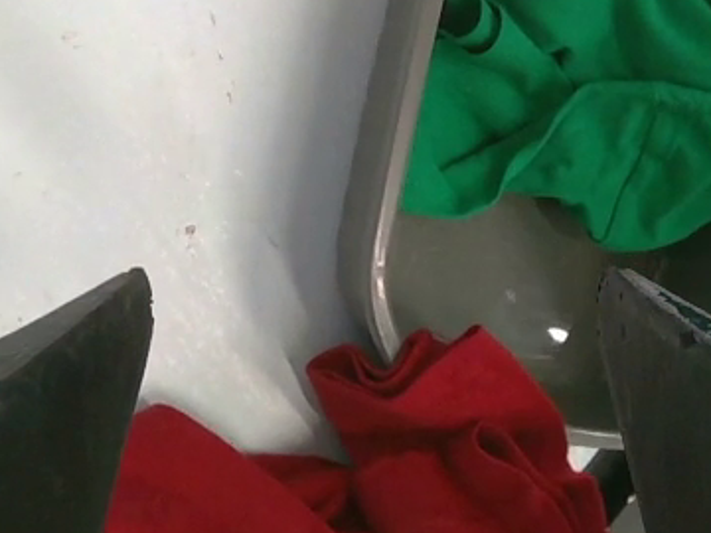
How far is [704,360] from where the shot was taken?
102 mm

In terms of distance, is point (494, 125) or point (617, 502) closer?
point (494, 125)

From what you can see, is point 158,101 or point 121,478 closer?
point 121,478

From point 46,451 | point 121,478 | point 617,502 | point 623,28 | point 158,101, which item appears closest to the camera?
point 46,451

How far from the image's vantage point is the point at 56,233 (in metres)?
0.285

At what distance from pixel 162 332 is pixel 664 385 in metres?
0.229

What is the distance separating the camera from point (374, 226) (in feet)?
0.947

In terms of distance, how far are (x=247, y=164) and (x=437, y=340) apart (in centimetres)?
10.8

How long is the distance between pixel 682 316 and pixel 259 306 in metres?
0.235

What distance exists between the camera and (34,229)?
0.920ft

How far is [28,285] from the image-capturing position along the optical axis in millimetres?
282

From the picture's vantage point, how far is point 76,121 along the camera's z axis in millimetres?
283

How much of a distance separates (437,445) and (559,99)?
170mm

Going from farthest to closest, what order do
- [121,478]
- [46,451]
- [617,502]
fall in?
[617,502] > [121,478] > [46,451]

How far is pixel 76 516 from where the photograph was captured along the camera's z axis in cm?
11.7

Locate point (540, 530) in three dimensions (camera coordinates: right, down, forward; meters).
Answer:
(0.071, 0.100, 0.301)

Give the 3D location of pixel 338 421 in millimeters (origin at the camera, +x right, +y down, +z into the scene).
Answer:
(-7, 64, 334)

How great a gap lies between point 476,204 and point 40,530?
274 millimetres

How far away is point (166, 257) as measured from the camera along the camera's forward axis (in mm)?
307

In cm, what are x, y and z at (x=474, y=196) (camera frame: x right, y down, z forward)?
(5.6, -3.4, 35.7)

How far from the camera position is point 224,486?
0.930 ft

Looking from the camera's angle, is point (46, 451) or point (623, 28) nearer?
point (46, 451)

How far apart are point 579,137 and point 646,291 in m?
0.255
